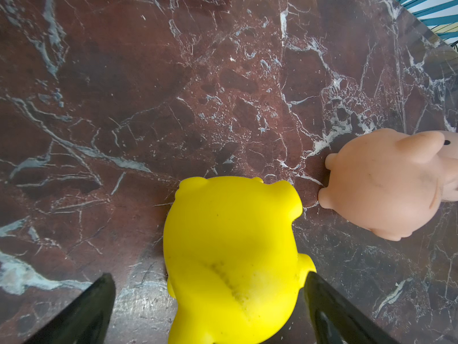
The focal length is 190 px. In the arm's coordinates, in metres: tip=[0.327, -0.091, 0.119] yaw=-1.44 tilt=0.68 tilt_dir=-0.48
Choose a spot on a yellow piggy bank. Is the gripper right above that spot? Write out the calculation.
Yellow piggy bank: pixel (231, 238)
Where the gripper would land: (189, 260)
Gap right in the image ≈ 0.022 m
Gap up in the image ≈ 0.014 m
Image right, in the arm's axes = (cos(yaw), sin(yaw)) = (cos(-1.44), sin(-1.44)) = (0.130, -0.991)
Image up, in the arm's axes = (-sin(yaw), cos(yaw)) = (0.991, 0.130)
Move = gap right × image right + gap up × image up = 0.022 × (0.130, -0.991) + 0.014 × (0.991, 0.130) = (0.017, -0.020) m
Goal = tip + move = (0.327, -0.091) + (0.017, -0.020) = (0.344, -0.111) m
Length of the move = √(0.017² + (-0.020)²) = 0.026 m
Lined up (within 0.02 m)? 0.026 ≥ 0.02, so no
